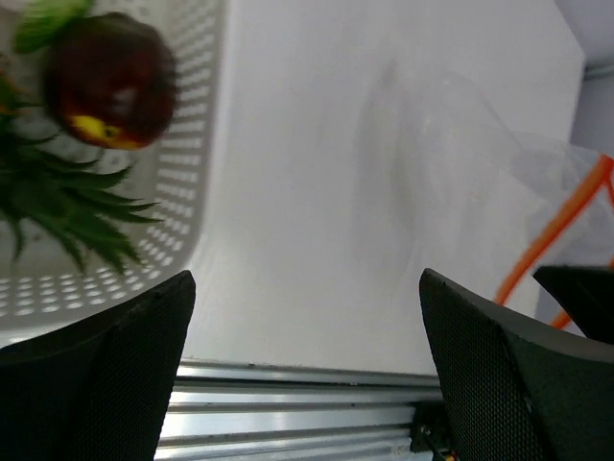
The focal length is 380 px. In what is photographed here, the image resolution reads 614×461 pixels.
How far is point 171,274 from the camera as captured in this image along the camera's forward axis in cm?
23.1

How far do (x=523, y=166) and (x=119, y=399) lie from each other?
28.20 inches

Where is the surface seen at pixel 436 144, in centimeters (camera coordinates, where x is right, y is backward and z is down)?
(17.1, -49.9, -11.2)

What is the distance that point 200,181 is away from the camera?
0.779 feet

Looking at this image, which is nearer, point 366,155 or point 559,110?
point 366,155

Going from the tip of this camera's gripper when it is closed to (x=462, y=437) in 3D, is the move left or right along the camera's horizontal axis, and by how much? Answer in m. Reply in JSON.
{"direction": "right", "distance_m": 0.047}

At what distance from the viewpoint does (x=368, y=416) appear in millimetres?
469

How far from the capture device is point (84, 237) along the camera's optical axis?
21.2 centimetres

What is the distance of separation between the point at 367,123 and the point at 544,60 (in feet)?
1.570

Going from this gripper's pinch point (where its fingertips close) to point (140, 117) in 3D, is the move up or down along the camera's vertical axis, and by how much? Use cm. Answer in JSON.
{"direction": "up", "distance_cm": 8.2}

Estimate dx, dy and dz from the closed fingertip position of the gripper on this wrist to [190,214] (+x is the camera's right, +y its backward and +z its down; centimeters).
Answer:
(-7.5, -9.1, -2.6)

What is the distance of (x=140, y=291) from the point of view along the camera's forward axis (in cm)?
22.8

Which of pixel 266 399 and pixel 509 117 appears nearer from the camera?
pixel 266 399

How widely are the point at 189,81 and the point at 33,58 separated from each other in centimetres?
8.8

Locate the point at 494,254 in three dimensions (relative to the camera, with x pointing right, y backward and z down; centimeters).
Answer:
(30.6, -61.0, 4.4)

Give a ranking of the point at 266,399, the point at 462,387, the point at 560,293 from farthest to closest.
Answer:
the point at 266,399, the point at 560,293, the point at 462,387

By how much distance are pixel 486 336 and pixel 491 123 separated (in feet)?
1.881

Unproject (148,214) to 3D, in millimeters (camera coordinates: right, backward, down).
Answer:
(-113, -259, -9)

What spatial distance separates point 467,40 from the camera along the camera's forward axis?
0.526 meters

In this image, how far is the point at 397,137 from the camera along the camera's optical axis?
0.452 metres

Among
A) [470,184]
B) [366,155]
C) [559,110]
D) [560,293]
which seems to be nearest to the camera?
[560,293]

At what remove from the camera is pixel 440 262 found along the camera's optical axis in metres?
0.528

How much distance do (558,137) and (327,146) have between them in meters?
0.587

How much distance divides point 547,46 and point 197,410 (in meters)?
0.809

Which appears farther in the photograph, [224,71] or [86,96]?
[224,71]

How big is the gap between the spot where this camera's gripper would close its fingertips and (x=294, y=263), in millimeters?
231

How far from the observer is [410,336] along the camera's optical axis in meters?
0.505
